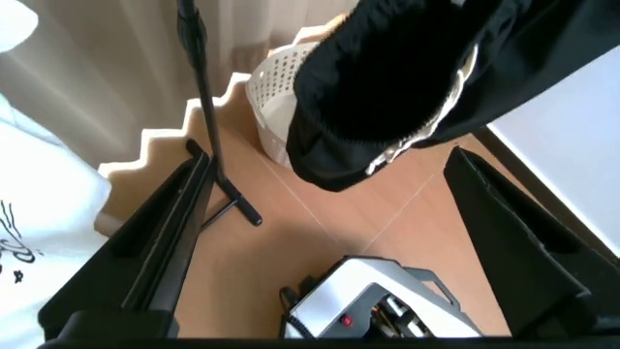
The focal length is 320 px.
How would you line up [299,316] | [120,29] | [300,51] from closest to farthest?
[120,29], [299,316], [300,51]

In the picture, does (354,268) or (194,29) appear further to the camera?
(354,268)

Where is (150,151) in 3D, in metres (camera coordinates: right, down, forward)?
(-0.568, -0.074, 1.123)

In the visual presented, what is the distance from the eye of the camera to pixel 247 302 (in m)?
1.03

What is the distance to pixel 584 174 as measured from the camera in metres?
1.17

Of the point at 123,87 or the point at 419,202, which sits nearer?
the point at 123,87

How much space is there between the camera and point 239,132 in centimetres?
121.4

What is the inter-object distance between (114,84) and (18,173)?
0.41 meters

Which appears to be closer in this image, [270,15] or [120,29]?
[120,29]

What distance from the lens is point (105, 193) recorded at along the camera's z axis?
76.1 centimetres

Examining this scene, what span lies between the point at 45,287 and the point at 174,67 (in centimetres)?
66.8

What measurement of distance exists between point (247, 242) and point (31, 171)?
0.68 m

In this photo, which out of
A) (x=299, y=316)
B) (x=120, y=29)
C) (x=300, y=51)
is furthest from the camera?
(x=300, y=51)

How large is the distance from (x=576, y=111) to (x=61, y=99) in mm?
1509

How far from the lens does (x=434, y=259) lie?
1162mm

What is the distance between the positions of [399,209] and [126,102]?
3.286 feet

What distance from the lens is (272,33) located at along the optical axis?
3.902 feet

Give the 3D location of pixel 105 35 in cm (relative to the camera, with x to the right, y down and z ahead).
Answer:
(-41.4, -27.9, 63.2)

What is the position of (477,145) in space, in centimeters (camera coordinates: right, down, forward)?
(76.5, -11.8, 140.3)

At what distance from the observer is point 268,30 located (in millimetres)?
1137

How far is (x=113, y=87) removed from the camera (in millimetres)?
819

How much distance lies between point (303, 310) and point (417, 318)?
14.26 inches

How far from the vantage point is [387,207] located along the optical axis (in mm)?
1209
